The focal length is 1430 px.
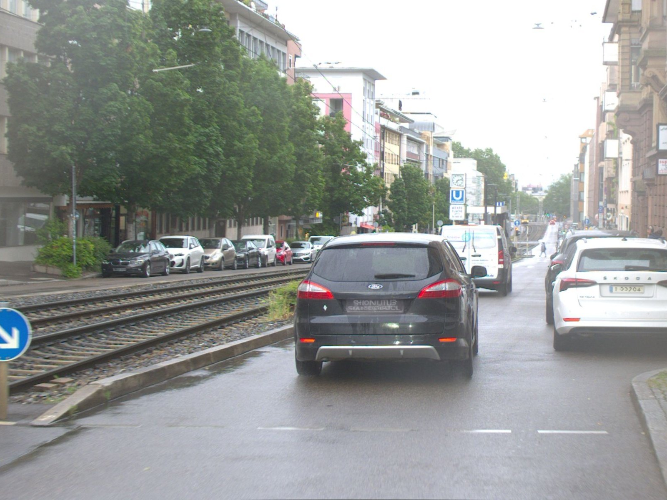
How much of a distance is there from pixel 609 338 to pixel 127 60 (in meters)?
39.9

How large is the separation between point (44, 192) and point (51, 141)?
9.97 meters

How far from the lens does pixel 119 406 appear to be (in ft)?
40.5

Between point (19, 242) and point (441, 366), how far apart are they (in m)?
54.5

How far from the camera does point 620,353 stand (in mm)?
17158

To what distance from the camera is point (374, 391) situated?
44.5 feet

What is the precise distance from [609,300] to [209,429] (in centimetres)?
742

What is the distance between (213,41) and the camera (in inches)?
2784

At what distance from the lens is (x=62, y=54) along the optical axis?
56.2 meters

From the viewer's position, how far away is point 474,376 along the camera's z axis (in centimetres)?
1357

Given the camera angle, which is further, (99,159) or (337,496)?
(99,159)

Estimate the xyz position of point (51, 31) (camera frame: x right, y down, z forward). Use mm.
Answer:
(-10796, -8349, 54956)

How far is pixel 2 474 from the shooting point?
361 inches

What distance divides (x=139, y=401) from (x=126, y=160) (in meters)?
44.4

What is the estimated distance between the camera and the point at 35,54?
2387 inches

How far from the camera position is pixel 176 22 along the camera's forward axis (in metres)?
69.1

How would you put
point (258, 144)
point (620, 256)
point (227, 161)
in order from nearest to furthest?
1. point (620, 256)
2. point (227, 161)
3. point (258, 144)

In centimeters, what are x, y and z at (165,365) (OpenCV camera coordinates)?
(-190, 129, 1621)

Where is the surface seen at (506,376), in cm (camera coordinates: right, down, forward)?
(182, 133, 1505)

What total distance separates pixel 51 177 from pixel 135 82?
16.2 feet

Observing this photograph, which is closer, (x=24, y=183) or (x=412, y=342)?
(x=412, y=342)

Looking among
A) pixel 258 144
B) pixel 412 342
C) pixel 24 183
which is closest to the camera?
pixel 412 342
